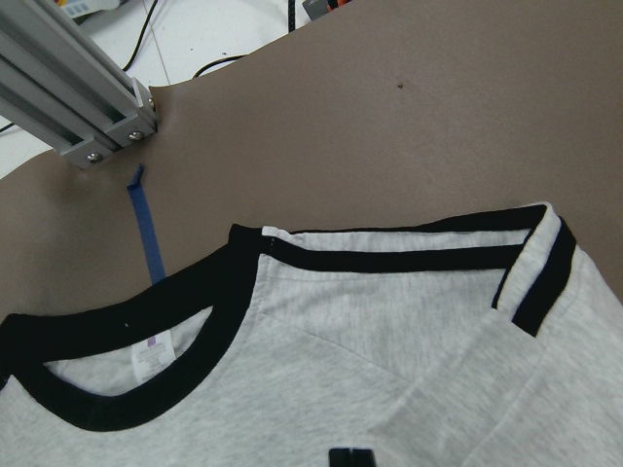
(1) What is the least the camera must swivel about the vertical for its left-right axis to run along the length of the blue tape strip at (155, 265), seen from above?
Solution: roughly 73°
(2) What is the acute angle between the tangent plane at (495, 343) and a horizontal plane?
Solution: roughly 9°
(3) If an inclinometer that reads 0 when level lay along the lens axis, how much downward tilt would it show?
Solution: roughly 68°
